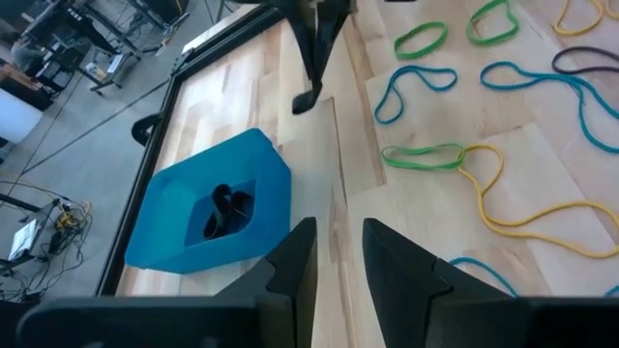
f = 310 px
How far does the blue bin lie from the point of view of this shot?
0.384 m

